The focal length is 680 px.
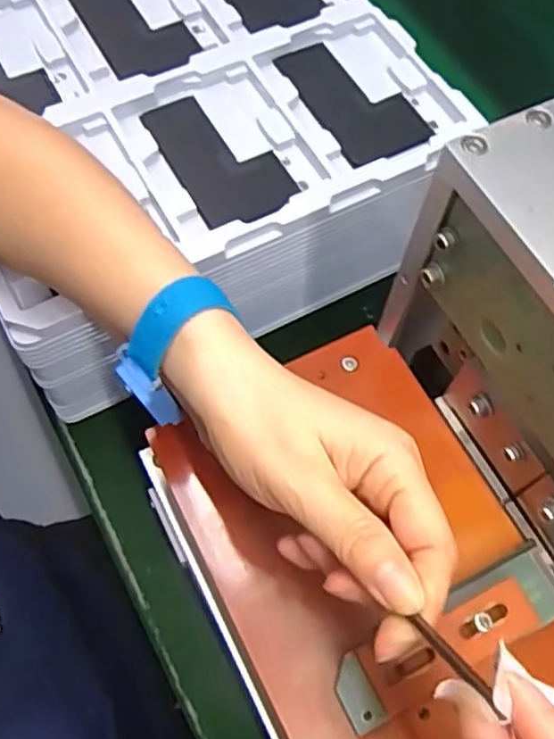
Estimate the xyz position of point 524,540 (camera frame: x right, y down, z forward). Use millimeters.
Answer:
(116, 81, 317)

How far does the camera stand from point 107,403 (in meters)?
0.458

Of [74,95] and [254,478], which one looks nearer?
[254,478]

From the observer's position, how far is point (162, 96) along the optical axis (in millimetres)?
440

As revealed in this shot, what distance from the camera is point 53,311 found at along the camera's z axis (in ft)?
1.180

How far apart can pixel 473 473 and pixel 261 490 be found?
0.458 ft

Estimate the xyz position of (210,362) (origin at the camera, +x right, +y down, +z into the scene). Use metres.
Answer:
(-0.025, -0.002, 0.255)

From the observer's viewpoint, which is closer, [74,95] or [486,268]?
[486,268]

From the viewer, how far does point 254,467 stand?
238 mm

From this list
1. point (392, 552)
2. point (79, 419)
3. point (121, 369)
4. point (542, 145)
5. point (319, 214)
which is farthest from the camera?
point (79, 419)

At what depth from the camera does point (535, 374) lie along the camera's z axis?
0.871 ft

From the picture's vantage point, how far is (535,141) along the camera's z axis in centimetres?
25.5

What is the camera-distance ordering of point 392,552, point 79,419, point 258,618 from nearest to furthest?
point 392,552, point 258,618, point 79,419

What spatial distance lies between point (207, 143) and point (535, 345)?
0.259 metres

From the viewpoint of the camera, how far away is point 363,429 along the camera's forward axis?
24.0cm

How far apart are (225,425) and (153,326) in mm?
57

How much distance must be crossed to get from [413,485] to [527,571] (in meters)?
0.113

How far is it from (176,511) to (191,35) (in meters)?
0.329

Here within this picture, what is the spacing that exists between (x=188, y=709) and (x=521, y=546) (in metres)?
0.210

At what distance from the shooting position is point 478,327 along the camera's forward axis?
28.7 cm

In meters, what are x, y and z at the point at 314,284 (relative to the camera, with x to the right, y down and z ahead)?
(0.026, -0.058, 0.468)

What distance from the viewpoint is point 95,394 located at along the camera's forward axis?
1.449 ft
